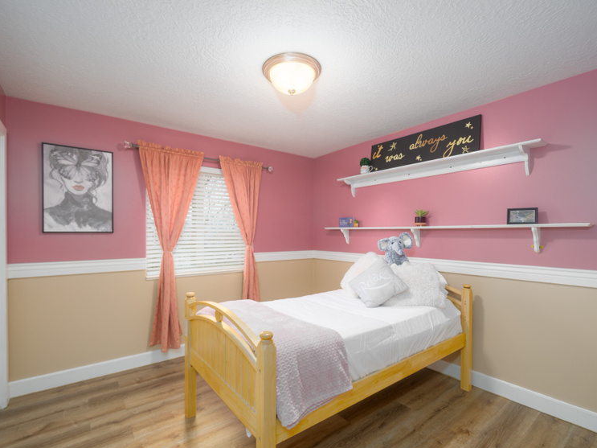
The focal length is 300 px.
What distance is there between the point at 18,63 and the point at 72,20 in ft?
2.66

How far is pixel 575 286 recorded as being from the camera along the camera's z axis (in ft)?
7.40

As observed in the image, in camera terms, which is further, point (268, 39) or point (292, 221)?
point (292, 221)

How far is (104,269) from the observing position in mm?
2941

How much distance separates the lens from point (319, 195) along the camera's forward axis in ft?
15.0

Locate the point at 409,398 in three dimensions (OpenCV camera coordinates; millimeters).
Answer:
(972, 1538, 2519)

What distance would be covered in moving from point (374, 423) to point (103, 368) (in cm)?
262

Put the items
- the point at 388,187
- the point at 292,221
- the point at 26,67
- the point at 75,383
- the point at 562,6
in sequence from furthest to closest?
1. the point at 292,221
2. the point at 388,187
3. the point at 75,383
4. the point at 26,67
5. the point at 562,6

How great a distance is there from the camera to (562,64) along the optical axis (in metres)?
2.20

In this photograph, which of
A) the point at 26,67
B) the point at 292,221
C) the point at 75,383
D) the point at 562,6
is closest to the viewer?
the point at 562,6

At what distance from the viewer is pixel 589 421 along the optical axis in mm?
2125

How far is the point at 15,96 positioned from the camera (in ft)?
8.65

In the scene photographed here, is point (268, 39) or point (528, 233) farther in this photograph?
point (528, 233)

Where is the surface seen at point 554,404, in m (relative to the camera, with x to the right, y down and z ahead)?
(2.02, 1.44, 2.28)

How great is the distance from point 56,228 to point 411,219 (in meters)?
3.58

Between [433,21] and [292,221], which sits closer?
[433,21]

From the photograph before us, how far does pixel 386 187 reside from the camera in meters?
3.64

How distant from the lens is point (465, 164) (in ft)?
9.57

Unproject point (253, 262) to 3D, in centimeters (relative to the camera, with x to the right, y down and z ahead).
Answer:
(-60, 52, 388)

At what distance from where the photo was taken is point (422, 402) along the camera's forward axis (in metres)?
2.46

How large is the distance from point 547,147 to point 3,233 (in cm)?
447

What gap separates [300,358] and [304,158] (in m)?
3.47

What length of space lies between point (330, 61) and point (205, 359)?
2298mm
